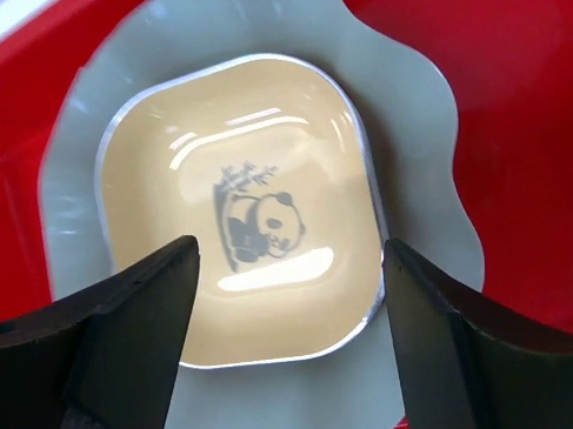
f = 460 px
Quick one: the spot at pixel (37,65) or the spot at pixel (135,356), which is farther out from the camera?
the spot at pixel (37,65)
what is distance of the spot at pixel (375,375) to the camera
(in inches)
7.9 inches
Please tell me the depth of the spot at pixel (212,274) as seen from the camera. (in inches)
10.3 inches
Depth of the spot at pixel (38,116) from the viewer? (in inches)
12.5 inches
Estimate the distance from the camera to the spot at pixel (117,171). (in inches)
9.8 inches
